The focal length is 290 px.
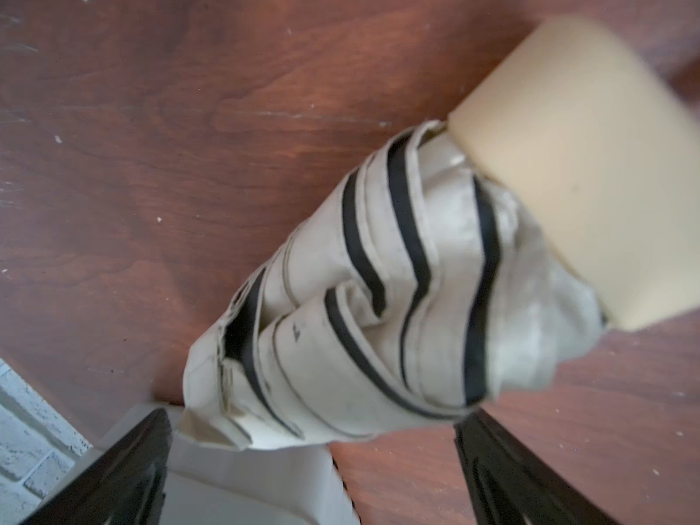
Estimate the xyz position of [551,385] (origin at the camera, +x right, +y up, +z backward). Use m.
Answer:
(0.072, -0.041, -0.115)

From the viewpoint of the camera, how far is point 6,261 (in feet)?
0.518

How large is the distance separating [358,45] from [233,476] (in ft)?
0.631

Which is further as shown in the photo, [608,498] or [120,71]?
[608,498]

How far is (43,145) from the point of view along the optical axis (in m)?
0.105

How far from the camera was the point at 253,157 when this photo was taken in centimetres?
9.0

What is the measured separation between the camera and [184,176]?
0.099m

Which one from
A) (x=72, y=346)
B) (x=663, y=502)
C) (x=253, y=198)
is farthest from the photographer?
(x=72, y=346)

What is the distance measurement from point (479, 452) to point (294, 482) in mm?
108

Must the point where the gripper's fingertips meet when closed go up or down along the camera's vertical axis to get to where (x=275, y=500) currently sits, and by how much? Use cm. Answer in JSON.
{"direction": "down", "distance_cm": 6.2}

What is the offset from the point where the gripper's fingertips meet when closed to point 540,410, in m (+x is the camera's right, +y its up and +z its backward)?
(0.082, -0.004, -0.028)

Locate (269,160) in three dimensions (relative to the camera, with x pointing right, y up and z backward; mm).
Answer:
(-26, 30, -90)

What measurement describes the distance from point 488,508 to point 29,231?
22.5 centimetres

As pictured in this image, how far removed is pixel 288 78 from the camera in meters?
0.076

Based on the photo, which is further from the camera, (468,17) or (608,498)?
(608,498)

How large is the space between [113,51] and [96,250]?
3.63 inches

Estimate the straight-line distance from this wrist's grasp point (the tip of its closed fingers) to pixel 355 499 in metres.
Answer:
0.166

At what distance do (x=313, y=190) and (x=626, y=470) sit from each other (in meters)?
0.162

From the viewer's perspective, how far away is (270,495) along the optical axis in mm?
147

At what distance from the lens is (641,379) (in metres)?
0.105

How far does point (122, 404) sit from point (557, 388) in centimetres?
30.5

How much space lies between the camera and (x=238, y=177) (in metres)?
0.095

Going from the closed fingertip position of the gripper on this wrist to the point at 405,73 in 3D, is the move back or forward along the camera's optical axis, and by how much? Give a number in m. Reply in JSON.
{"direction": "back", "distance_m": 0.024}

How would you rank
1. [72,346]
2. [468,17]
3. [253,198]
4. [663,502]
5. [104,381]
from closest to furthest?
[468,17] < [253,198] < [663,502] < [72,346] < [104,381]

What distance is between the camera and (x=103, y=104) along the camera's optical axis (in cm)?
9.0

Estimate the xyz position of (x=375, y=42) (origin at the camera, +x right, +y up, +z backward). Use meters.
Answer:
(0.005, 0.048, -0.069)
